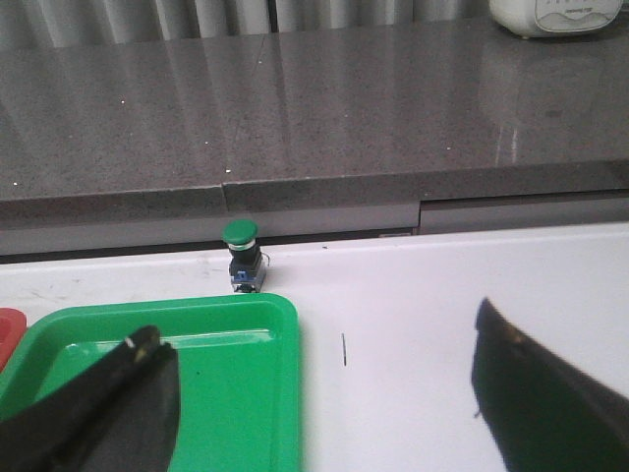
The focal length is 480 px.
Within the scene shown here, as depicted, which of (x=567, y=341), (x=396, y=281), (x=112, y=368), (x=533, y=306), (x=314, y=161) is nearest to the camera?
(x=112, y=368)

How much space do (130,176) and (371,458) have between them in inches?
15.49

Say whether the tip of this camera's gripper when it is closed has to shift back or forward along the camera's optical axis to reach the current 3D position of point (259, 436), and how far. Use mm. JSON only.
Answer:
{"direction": "forward", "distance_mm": 271}

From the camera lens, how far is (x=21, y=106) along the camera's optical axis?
0.751 metres

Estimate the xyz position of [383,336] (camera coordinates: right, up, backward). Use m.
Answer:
(0.069, -0.107, -0.465)

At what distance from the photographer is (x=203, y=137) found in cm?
63.1

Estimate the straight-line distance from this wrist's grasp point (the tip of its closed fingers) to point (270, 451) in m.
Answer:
0.300

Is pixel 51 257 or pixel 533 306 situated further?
pixel 51 257

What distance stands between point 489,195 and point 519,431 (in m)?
0.490

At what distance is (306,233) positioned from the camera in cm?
59.4

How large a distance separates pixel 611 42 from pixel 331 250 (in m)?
0.652

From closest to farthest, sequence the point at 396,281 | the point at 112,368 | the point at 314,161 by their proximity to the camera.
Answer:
the point at 112,368
the point at 396,281
the point at 314,161

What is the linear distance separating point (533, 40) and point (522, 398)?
93.0 centimetres

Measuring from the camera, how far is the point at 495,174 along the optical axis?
1.751 feet

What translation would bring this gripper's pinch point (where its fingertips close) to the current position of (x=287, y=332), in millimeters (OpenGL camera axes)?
(-25, -66, -322)

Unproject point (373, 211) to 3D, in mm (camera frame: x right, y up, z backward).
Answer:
(75, 15, -575)

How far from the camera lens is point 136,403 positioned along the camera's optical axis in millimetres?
95

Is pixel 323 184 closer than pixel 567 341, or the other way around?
pixel 567 341

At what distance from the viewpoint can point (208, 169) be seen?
562mm

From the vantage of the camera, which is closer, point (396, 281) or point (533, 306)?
point (533, 306)

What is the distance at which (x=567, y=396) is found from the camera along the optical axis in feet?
0.258

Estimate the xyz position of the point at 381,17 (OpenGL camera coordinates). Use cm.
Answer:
(15.2, 44.8, -105.4)

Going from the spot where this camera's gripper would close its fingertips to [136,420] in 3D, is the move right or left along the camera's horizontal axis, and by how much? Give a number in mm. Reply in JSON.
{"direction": "left", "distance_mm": 37}

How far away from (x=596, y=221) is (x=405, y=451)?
1.275ft

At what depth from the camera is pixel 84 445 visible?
7.6 centimetres

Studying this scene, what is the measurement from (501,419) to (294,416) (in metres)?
0.295

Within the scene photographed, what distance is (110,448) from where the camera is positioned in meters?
0.085
